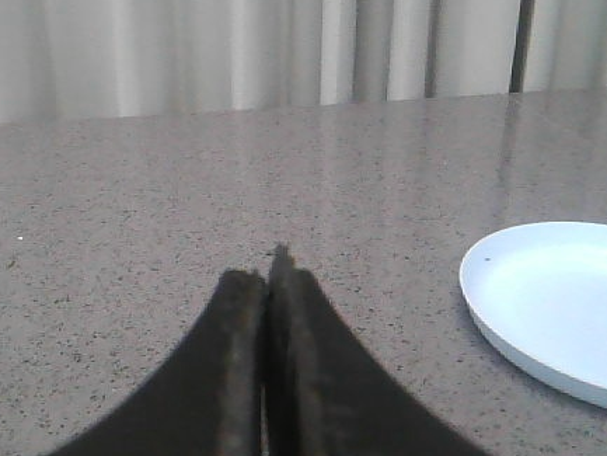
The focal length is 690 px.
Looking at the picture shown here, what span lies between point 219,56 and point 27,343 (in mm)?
463

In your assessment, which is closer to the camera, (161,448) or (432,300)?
(161,448)

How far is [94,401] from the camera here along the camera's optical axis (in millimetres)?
365

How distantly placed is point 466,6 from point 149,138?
0.412 metres

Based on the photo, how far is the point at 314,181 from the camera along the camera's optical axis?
0.617m

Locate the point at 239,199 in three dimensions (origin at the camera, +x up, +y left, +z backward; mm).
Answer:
(24, 55, -583)

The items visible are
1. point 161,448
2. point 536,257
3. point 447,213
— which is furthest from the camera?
point 447,213

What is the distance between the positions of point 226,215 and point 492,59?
46.0cm

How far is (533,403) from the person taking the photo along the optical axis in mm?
372

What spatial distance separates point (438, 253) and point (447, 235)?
1.18 inches

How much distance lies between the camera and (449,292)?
461 mm

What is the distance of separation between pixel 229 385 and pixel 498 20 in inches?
32.52

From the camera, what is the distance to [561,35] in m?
0.857

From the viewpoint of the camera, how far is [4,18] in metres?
0.707

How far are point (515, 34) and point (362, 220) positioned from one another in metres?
0.423

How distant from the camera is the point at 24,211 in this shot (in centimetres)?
55.9

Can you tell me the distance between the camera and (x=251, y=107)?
2.643 feet

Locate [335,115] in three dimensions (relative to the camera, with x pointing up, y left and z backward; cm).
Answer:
(12.9, -3.7, -78.4)

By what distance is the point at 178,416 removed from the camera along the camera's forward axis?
0.244 ft

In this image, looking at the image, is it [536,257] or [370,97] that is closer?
[536,257]

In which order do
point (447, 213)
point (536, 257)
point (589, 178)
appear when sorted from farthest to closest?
point (589, 178), point (447, 213), point (536, 257)

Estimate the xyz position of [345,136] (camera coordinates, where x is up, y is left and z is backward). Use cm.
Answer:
(9.6, -4.5, -72.4)

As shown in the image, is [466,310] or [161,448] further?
[466,310]
